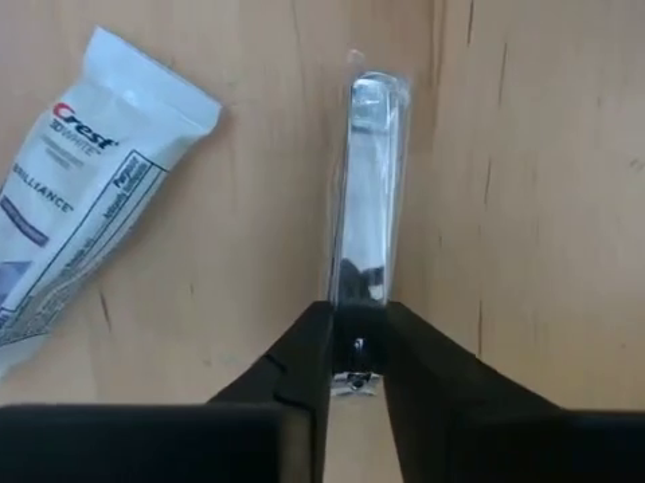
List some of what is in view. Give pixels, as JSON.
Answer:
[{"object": "clear wrapper", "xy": [364, 201]}]

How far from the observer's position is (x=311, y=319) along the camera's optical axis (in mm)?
92

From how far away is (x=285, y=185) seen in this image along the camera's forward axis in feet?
0.361

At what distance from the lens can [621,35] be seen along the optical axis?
105 mm

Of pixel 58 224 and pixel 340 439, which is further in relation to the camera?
pixel 340 439

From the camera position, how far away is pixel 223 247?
11.2 cm

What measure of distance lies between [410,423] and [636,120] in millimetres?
93

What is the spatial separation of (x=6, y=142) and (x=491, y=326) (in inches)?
5.23

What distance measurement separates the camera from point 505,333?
4.59 inches

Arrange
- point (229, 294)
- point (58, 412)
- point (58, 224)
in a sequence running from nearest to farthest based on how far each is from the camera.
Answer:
point (58, 412) → point (58, 224) → point (229, 294)

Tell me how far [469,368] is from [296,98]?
7.3 cm

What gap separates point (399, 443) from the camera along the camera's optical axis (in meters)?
0.086

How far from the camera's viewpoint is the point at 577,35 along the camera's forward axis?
105mm

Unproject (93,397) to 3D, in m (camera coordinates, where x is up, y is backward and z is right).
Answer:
(-0.043, -0.119, -0.063)

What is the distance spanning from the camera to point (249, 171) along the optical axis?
0.359 feet

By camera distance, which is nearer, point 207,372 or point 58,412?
point 58,412

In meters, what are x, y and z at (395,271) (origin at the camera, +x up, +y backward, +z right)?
(-0.008, -0.114, 0.019)
